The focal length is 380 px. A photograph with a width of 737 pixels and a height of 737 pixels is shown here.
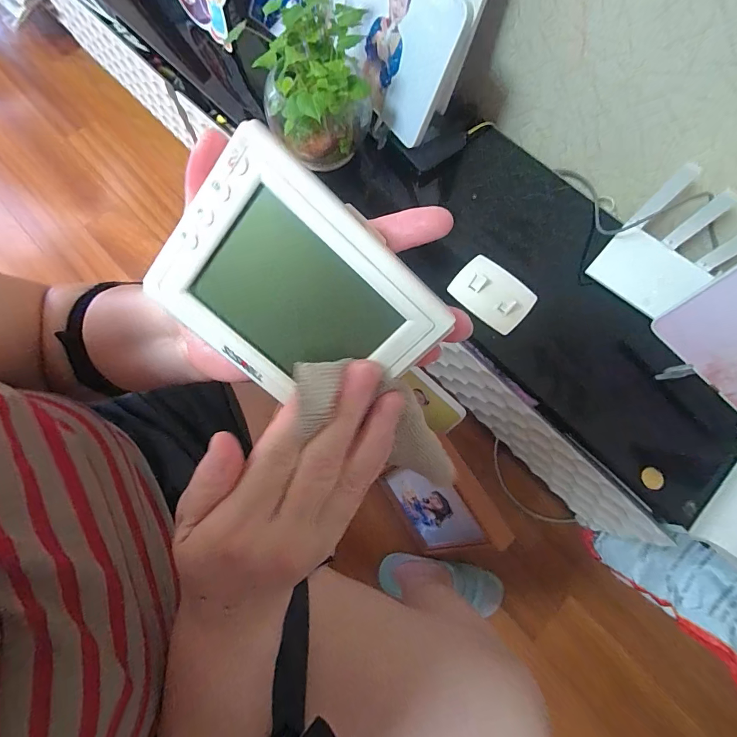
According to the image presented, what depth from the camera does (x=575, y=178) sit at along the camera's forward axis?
0.721 metres

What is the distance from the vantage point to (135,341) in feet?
0.816

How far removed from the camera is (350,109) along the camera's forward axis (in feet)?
1.845

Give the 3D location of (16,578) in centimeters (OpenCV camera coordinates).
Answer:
(-16.9, 10.1, 18.2)

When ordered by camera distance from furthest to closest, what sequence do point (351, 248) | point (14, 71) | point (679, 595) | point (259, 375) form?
point (14, 71)
point (679, 595)
point (259, 375)
point (351, 248)

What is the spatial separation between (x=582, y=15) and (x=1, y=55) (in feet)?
6.119

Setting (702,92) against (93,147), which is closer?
(702,92)

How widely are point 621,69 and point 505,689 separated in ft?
2.661

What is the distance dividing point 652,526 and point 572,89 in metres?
0.706

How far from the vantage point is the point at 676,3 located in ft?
1.553

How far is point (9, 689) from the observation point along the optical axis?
0.167m

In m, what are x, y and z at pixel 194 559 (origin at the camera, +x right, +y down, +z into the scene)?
(-0.079, 0.086, 0.172)

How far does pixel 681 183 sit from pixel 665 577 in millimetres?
594

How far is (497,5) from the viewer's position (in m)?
0.619

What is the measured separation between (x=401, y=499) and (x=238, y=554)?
0.725 meters

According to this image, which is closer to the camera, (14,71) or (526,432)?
(526,432)

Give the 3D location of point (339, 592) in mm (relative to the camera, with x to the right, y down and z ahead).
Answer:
(-37, 285, 482)

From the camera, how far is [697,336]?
0.534m

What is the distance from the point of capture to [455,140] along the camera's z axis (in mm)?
678

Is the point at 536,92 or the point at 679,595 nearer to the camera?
the point at 679,595

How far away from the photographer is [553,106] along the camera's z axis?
664 mm

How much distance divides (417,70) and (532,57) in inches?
8.41

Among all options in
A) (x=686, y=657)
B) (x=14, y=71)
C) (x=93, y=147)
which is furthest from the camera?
(x=14, y=71)
